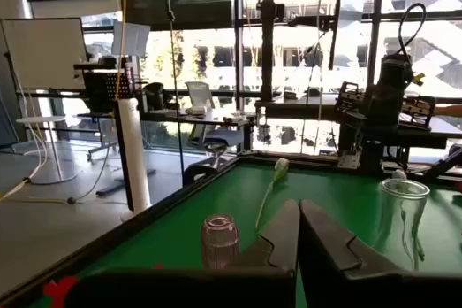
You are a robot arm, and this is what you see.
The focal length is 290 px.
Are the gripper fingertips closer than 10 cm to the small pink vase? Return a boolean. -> false
